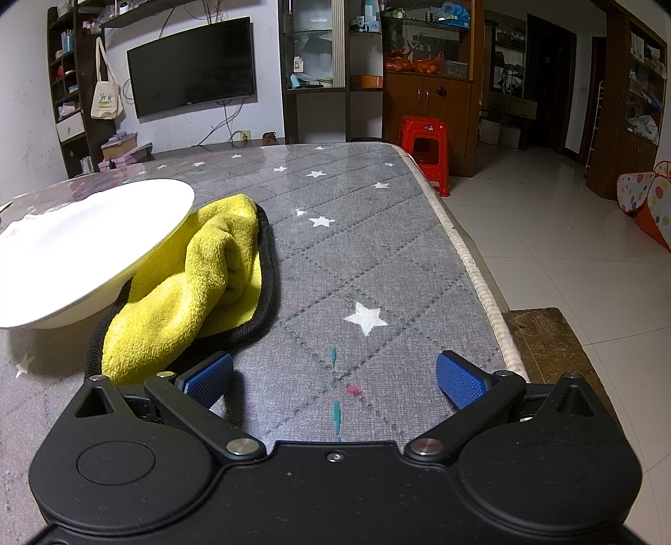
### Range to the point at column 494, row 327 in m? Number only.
0.17

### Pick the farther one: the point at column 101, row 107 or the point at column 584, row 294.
point at column 101, row 107

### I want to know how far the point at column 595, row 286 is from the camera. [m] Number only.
1.23

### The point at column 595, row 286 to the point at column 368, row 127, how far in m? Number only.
1.77

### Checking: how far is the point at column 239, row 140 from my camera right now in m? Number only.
2.14

